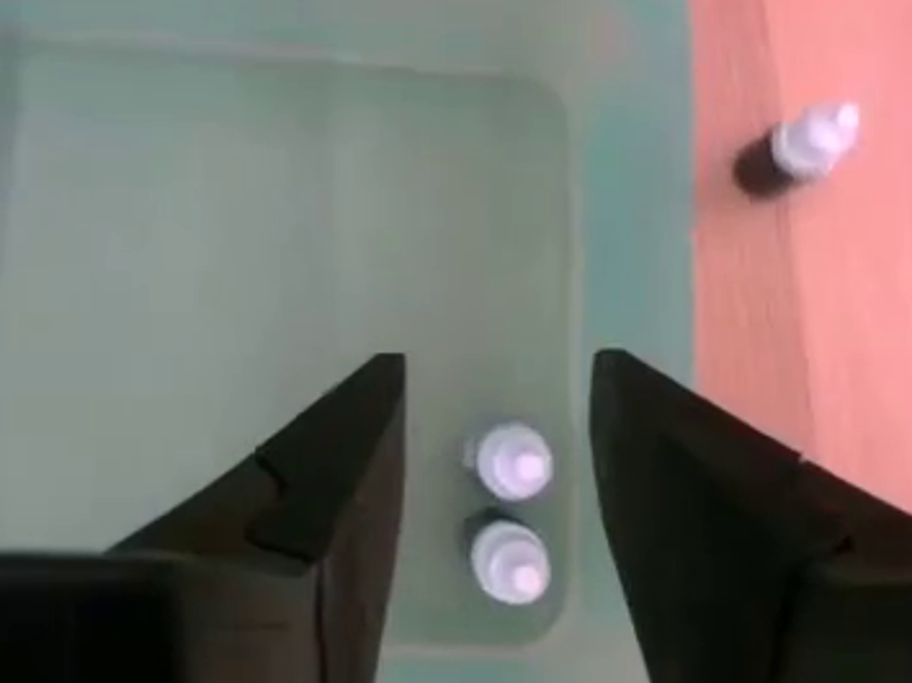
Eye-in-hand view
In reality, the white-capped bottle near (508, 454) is 0.8 inches wide.
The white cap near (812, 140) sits 9.0 inches from the camera.
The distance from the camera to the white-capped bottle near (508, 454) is 8.8 inches.
